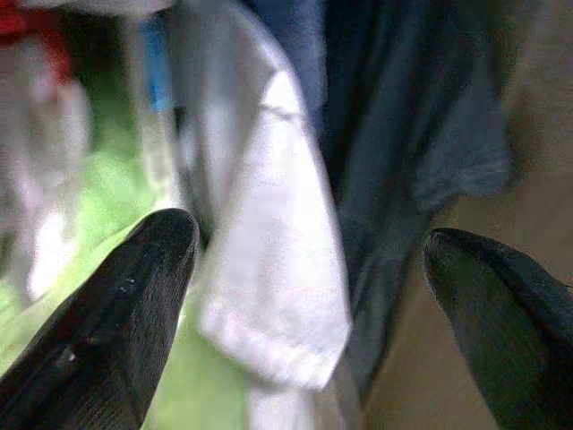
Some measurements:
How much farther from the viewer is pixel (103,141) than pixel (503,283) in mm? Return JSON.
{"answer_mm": 155}

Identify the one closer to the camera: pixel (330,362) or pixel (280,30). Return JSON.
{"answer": "pixel (280,30)"}

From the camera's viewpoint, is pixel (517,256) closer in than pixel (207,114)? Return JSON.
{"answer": true}

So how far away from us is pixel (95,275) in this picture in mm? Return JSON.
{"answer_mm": 69}

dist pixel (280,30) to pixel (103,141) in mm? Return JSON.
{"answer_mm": 126}

